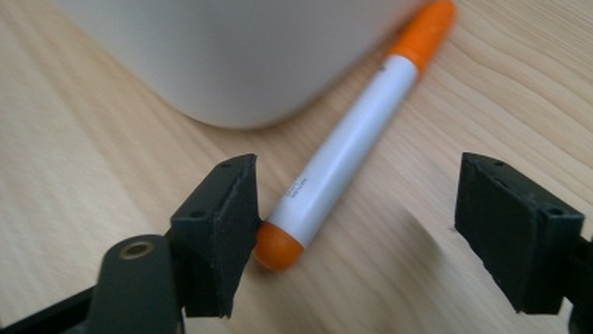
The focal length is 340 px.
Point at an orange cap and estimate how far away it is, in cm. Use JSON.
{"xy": [424, 34], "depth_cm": 13.6}
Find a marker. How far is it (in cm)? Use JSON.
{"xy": [289, 229], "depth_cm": 9.5}
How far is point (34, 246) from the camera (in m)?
0.102
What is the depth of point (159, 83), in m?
0.096
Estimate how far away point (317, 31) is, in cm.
8.9
